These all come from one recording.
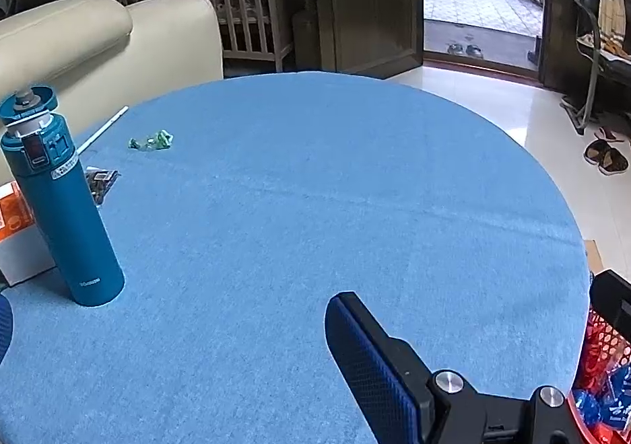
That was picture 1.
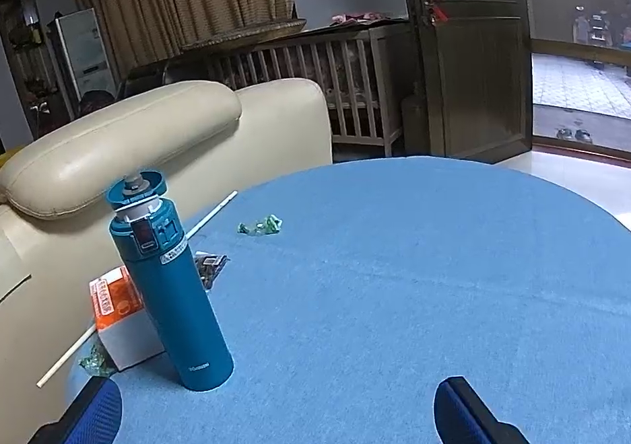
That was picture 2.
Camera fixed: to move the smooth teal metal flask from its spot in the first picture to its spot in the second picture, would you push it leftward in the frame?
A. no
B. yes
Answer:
A.
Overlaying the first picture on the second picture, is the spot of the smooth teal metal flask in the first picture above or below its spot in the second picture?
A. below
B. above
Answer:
B.
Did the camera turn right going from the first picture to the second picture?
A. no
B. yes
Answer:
A.
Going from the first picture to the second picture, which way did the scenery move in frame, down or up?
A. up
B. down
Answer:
B.
